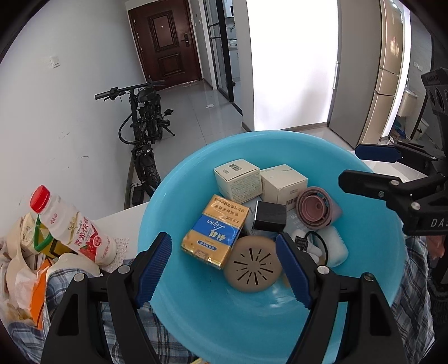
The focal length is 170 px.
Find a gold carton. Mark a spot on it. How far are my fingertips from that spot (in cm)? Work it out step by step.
Where the fingertips would meet: pixel (223, 234), depth ≈ 13.1 cm
Gold carton: pixel (213, 234), depth ≈ 19.9 cm
Forward = object depth − fingertip depth = 19.9 − 13.1 = 6.8 cm
Right of the fingertips ≈ -1.1 cm
Down from the fingertips ≈ 1.9 cm
Distance = √(forward² + right² + down²) = √(6.8² + (-1.1)² + 1.9²) = 7.1 cm
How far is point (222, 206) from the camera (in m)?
0.22
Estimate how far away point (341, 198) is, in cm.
22.2
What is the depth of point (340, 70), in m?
1.08
